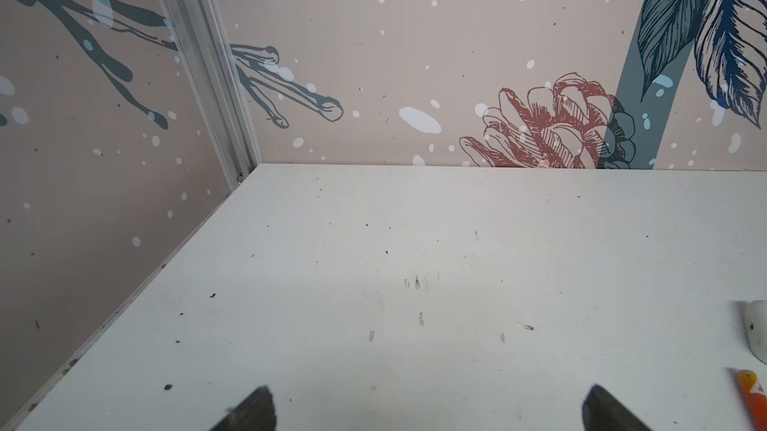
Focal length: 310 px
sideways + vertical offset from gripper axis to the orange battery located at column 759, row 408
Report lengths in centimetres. The in-plane displacement from the gripper axis to the orange battery located at column 759, row 408 amounts to 20.7 cm to the right and 9.6 cm down.
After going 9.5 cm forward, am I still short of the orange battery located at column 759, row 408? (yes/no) no
